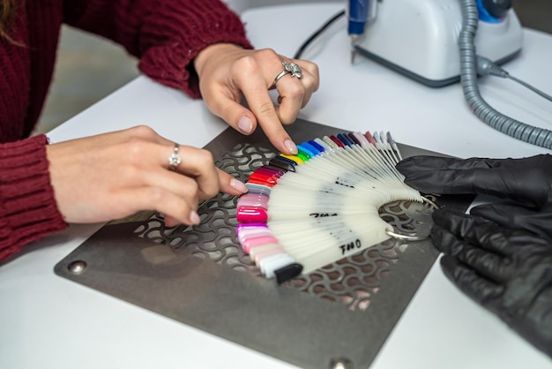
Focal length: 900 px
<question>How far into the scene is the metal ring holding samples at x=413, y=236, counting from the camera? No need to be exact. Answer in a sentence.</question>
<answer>It's roughly 28 inches from the lens.</answer>
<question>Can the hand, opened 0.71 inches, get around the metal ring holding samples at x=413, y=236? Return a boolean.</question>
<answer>False</answer>
